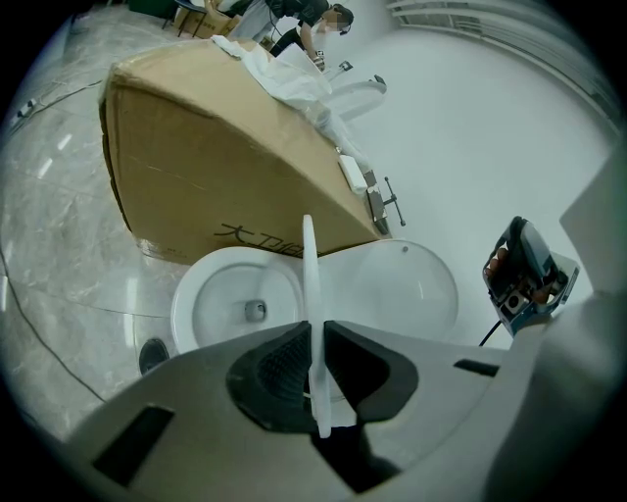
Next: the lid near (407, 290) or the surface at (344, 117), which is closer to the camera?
the lid near (407, 290)

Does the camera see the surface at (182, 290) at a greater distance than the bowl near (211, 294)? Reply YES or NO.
NO

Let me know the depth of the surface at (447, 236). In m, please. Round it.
0.48 m

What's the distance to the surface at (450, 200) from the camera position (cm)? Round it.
49 cm

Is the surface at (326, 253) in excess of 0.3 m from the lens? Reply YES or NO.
YES

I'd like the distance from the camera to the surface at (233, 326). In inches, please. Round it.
18 in

